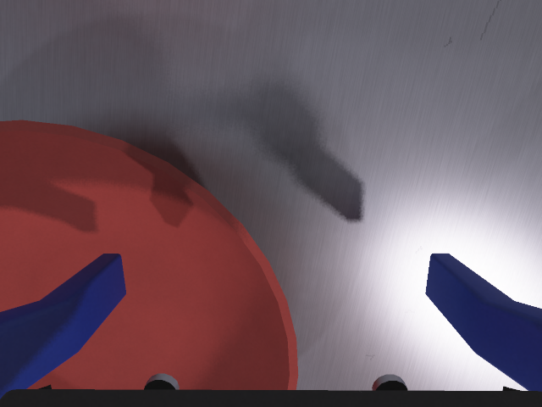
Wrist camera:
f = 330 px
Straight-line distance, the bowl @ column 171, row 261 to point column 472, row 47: 147 millimeters.
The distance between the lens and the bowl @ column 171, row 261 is 141 millimeters.
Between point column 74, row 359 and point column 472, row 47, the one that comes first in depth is point column 472, row 47.
